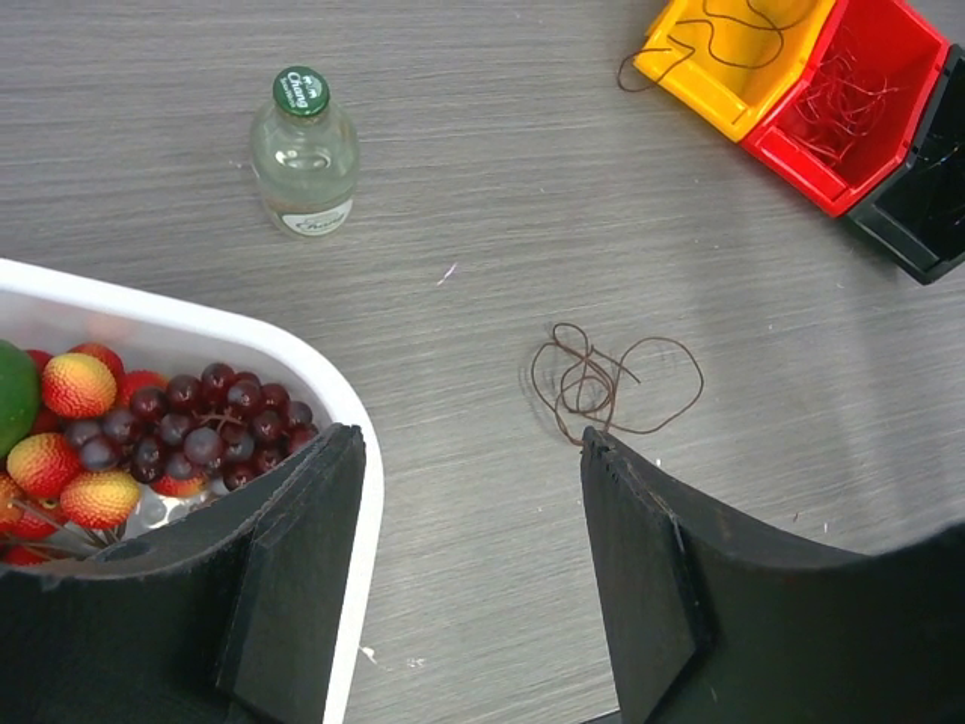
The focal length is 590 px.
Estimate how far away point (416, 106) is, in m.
0.482
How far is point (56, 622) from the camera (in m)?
0.046
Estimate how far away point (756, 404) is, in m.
0.540
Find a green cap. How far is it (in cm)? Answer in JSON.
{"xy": [302, 92], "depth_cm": 29.1}
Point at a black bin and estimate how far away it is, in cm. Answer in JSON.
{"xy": [929, 211], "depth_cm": 56.4}
